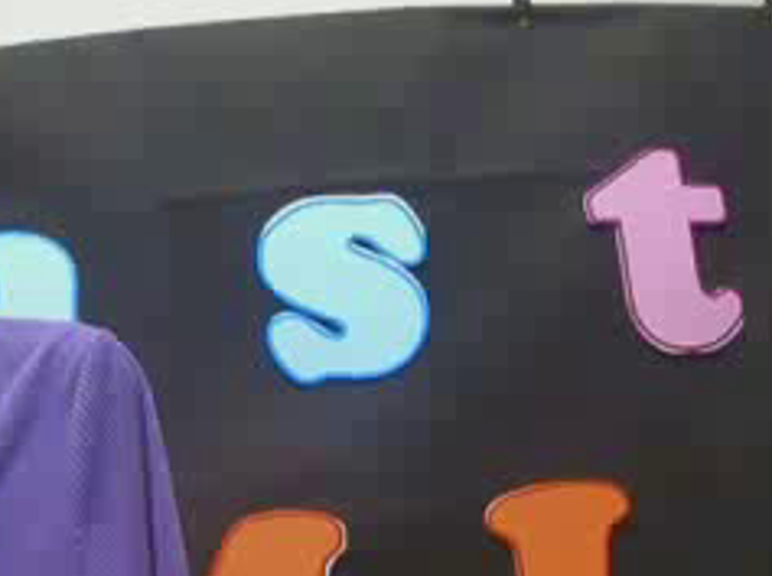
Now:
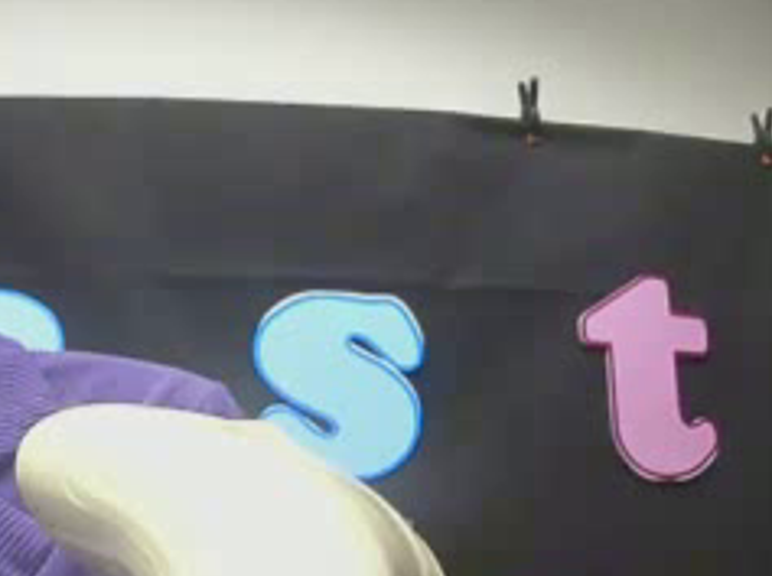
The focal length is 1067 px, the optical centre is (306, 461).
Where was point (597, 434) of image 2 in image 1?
[613, 311]
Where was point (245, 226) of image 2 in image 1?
[245, 141]
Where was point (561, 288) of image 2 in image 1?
[566, 169]
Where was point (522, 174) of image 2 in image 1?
[519, 60]
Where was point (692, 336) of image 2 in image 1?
[707, 206]
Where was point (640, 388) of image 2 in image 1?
[654, 262]
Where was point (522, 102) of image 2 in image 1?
out of view
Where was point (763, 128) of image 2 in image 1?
out of view
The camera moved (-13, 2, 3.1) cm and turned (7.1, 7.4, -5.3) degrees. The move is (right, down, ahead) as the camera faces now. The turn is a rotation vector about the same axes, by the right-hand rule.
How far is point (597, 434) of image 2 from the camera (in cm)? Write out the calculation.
In image 1: (613, 311)
Lens distortion: too large to triangulate
Depth ≈ 120.6 cm
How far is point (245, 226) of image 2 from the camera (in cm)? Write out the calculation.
In image 1: (245, 141)
Lens distortion: too large to triangulate
Depth ≈ 120.2 cm
